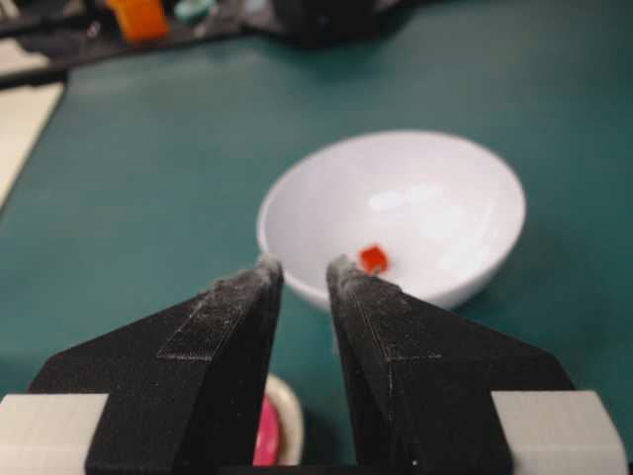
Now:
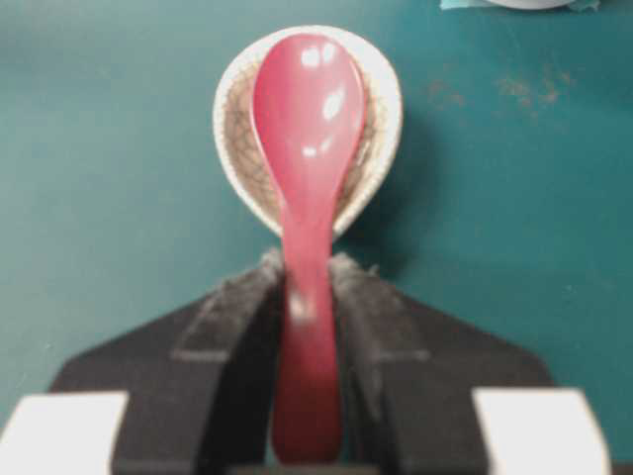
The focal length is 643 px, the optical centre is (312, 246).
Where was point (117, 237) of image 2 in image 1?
out of view
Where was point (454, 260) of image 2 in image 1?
out of view
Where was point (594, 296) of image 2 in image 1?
out of view
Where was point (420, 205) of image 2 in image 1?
out of view
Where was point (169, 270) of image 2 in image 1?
out of view
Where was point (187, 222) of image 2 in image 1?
out of view
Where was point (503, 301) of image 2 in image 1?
out of view
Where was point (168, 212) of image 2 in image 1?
out of view
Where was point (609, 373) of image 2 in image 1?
out of view
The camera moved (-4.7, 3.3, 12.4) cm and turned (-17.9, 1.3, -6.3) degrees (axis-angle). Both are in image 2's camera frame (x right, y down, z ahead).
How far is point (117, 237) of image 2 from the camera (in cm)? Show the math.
Same point in image 1: out of view, so can't triangulate
Depth ~ 23.8 cm
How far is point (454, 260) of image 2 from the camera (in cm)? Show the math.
Same point in image 1: out of view, so can't triangulate
Depth ~ 22.1 cm
